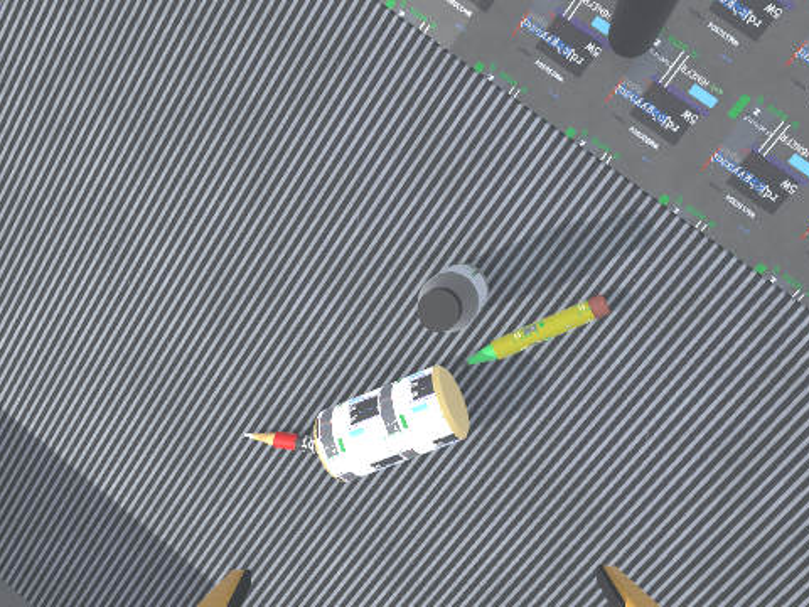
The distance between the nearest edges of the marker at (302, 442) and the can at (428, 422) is 0.4 in.
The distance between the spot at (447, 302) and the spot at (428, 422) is 4.7 in.
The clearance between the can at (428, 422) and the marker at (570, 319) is 0.4 in.
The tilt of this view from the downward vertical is 16 deg.
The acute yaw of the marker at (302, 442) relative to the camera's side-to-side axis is 4 deg.
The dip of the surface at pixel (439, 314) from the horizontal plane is 0 deg.
